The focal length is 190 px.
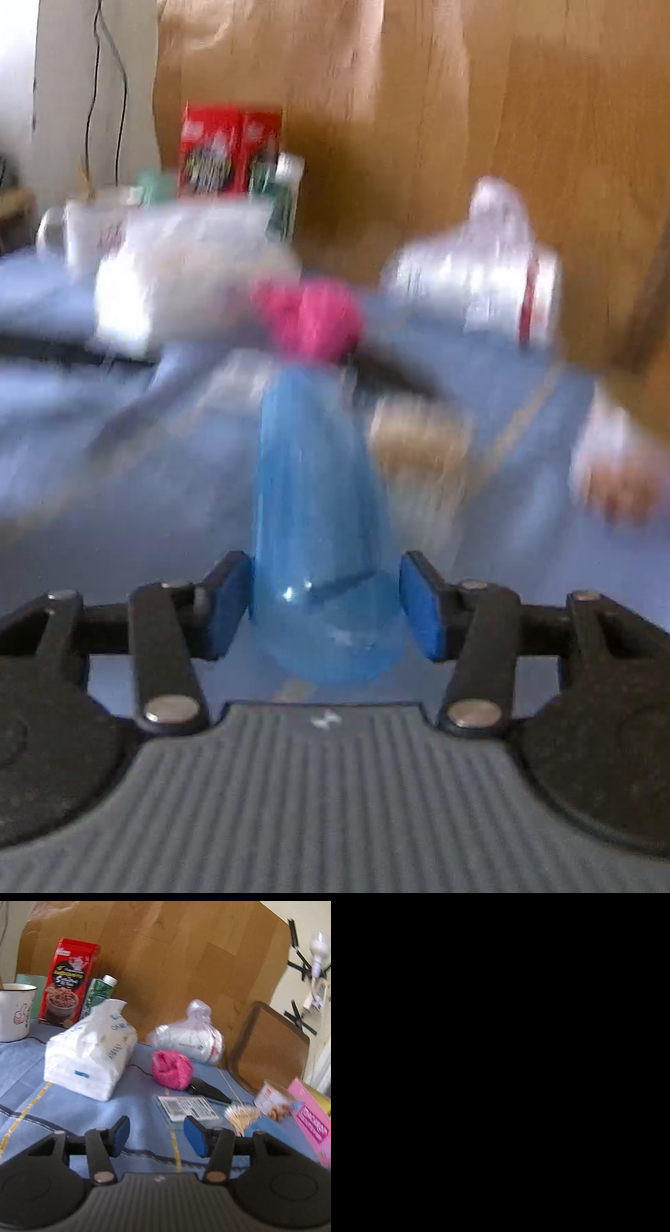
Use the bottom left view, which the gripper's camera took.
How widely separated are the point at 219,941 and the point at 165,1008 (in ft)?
0.81

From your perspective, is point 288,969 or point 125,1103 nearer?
point 125,1103

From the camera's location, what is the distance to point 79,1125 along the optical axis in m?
0.16

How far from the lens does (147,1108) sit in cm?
21.8

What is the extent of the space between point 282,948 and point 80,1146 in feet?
2.23

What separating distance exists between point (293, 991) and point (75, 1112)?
2.293 ft

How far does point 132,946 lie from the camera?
402mm

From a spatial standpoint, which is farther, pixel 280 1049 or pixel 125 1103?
pixel 280 1049

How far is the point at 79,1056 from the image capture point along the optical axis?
17.8cm

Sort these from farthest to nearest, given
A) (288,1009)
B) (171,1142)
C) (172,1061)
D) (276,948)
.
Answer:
1. (288,1009)
2. (276,948)
3. (172,1061)
4. (171,1142)

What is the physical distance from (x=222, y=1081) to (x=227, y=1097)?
0.10 metres

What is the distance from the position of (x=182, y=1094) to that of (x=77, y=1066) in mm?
161

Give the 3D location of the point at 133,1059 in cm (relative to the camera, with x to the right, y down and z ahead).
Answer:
(-5.6, -1.2, 32.9)

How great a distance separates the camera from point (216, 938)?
41.1 centimetres

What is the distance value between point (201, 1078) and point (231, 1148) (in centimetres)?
30.4

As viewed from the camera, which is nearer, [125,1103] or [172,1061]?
[125,1103]

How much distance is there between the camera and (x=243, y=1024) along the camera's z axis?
513 mm

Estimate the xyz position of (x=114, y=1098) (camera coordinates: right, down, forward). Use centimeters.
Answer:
(-5.7, 3.7, 20.9)

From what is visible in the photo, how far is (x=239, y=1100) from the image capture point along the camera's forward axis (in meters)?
0.35

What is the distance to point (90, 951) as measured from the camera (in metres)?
0.29

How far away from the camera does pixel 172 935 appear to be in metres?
0.40

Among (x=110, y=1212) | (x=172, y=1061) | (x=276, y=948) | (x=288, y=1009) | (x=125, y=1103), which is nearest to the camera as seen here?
(x=110, y=1212)

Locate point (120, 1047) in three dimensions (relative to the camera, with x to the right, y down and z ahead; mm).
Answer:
(-57, -25, 235)
